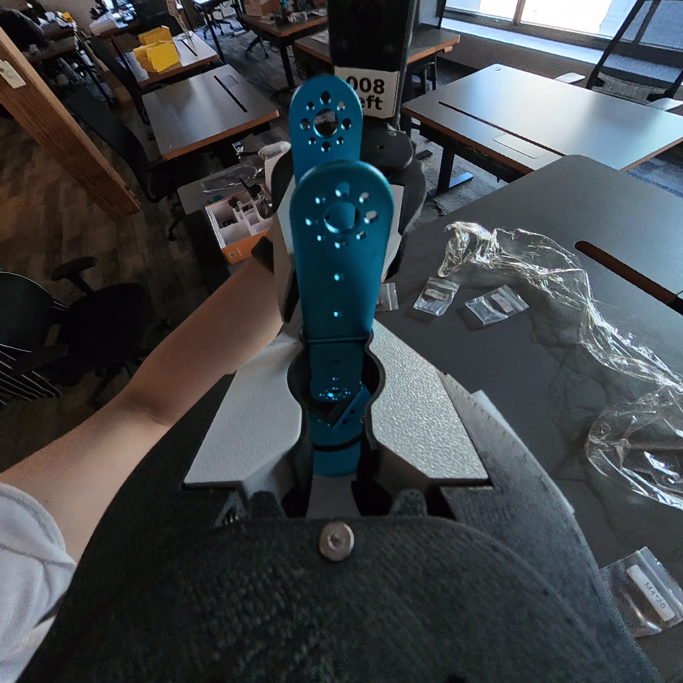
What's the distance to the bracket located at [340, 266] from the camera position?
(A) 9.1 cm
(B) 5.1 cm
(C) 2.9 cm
A
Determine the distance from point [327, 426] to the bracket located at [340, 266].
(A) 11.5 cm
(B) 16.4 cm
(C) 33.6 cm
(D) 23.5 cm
A
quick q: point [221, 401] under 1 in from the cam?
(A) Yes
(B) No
B
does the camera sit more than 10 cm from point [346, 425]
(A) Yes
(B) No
A
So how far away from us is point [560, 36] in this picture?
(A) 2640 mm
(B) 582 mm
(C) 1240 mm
A
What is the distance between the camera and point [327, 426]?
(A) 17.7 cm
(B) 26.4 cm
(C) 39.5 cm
A
